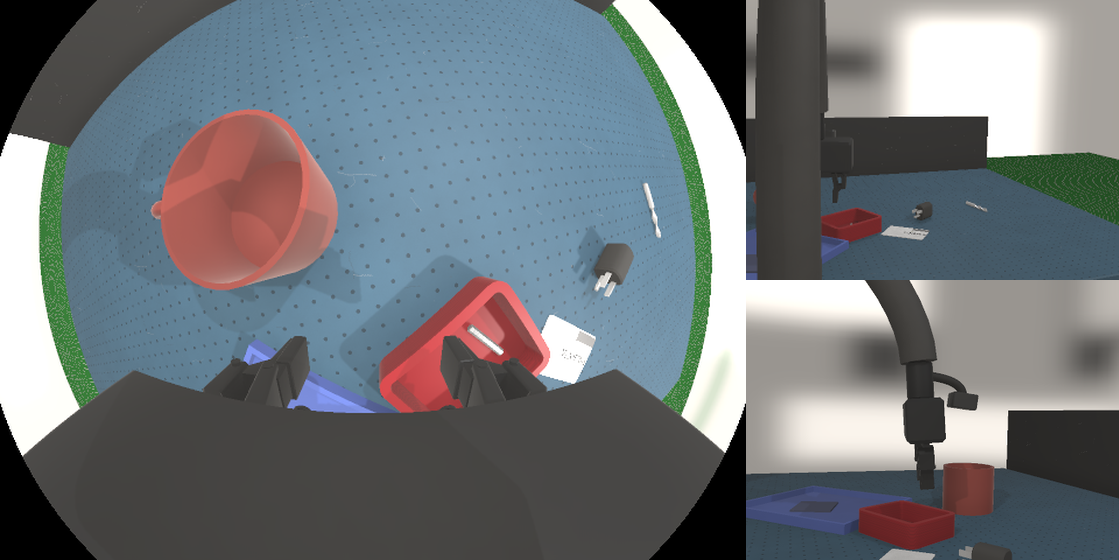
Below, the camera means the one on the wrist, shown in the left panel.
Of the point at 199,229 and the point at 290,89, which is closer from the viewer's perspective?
the point at 199,229

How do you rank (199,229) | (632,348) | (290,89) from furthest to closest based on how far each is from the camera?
1. (632,348)
2. (290,89)
3. (199,229)

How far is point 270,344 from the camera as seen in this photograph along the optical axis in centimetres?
17.8

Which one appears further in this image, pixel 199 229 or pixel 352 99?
pixel 352 99

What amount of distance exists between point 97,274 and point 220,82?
0.288 m

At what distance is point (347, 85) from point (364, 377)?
0.235 metres

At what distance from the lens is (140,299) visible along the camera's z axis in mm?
177

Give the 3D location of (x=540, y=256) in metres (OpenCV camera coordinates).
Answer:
(0.137, -0.020, 0.167)

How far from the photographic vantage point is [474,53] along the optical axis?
14.6 cm

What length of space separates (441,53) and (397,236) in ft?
0.595

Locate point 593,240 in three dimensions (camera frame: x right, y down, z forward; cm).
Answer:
(21.0, -3.8, 16.4)

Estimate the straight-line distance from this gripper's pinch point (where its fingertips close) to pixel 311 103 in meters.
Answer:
0.188

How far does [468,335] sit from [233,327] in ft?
0.617

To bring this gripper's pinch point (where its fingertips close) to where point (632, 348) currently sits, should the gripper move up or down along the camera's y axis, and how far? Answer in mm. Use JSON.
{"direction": "down", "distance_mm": 50}

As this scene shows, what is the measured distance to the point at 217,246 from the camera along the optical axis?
139 millimetres

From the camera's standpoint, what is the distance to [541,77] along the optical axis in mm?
145

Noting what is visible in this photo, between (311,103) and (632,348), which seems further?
(632,348)

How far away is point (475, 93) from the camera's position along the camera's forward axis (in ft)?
0.499

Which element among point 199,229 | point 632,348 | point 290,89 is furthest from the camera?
point 632,348

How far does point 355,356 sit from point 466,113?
213 millimetres

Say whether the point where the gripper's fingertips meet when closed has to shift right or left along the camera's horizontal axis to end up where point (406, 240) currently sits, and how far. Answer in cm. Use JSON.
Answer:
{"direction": "right", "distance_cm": 2.3}

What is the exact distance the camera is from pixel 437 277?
0.170 metres

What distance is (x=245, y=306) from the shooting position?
17.5 centimetres

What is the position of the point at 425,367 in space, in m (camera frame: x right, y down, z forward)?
(0.039, 0.066, 0.175)

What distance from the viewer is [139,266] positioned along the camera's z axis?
0.173 meters

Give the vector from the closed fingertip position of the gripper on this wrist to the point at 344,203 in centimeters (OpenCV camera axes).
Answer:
(-2.1, -9.2, 4.6)

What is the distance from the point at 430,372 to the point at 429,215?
0.118m
